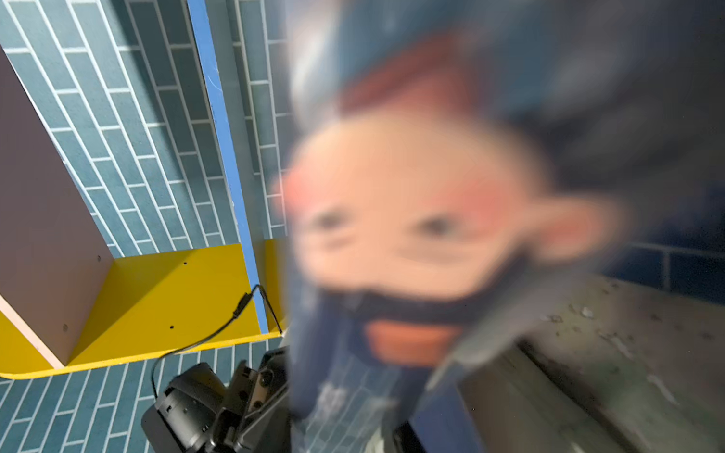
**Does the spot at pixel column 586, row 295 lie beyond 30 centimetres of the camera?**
No

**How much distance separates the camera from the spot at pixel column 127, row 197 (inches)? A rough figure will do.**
26 inches

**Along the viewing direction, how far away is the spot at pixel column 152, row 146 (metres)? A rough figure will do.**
0.62 metres

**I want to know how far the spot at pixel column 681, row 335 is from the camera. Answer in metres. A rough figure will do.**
0.09 metres

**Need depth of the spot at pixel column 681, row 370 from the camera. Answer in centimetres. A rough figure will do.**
9 centimetres

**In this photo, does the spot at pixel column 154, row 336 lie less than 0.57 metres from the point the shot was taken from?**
Yes

